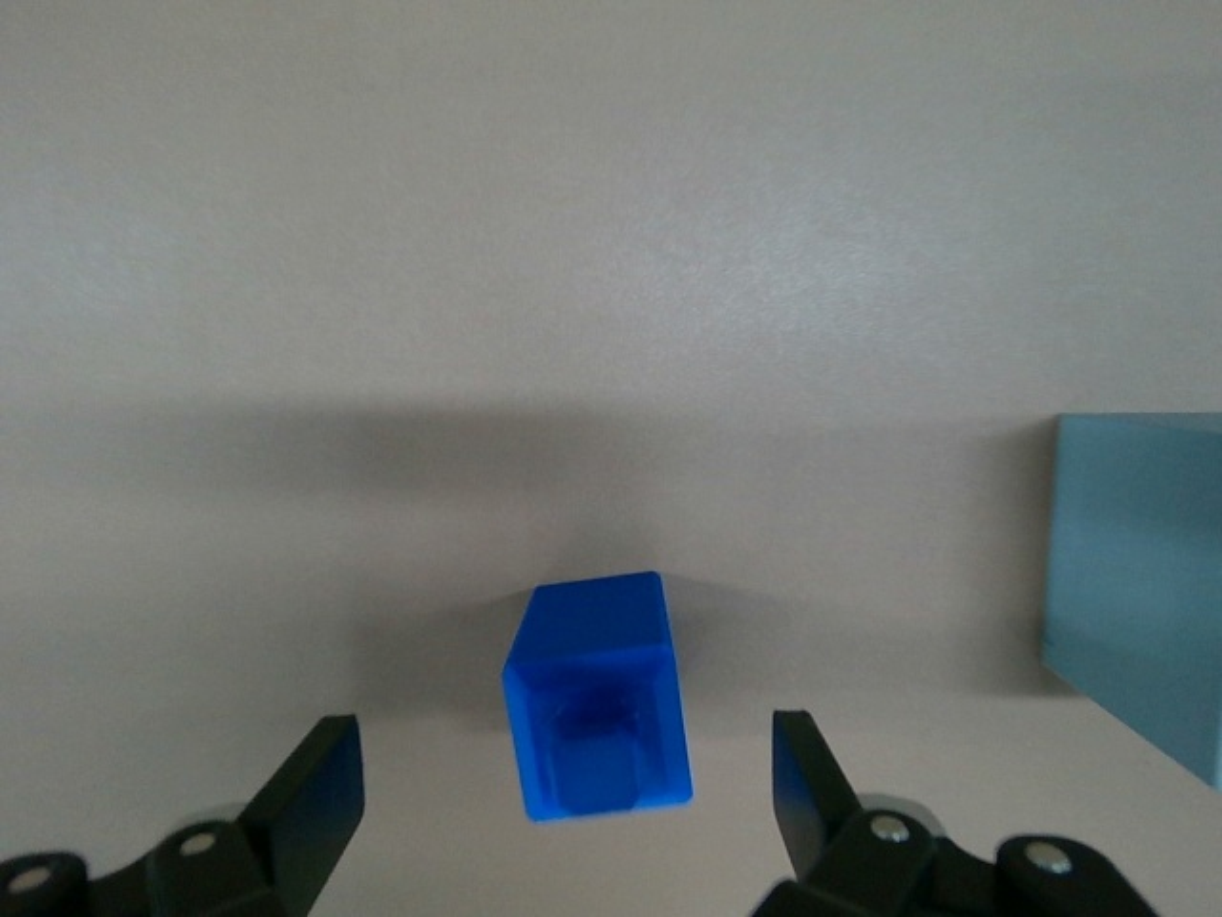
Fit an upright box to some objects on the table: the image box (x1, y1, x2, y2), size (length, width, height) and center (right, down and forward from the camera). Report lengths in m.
- blue block: [502, 573, 693, 821]; [0.044, 0.043, 0.072]; [-0.003, 0.064, 0.217] m

